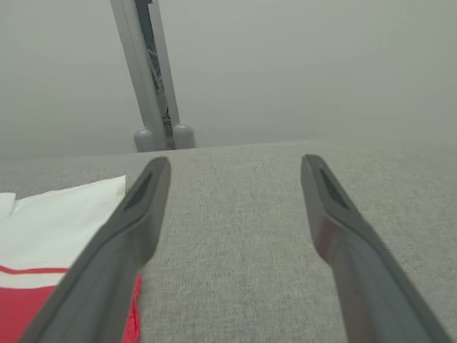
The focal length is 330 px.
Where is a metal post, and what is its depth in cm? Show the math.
Pixel: (133, 19)
Edges: (114, 16), (159, 6)
Apparent size = sqrt((159 - 114)^2 + (16 - 6)^2) = 46 px
Actual size ≈ 7.5 cm
Distance = focal length * actual size / apparent size = 330 * 7.5 / 46 = 53.8 cm
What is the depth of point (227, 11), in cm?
53.0
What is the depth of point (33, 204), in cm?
27.2
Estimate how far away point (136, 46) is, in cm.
55.7
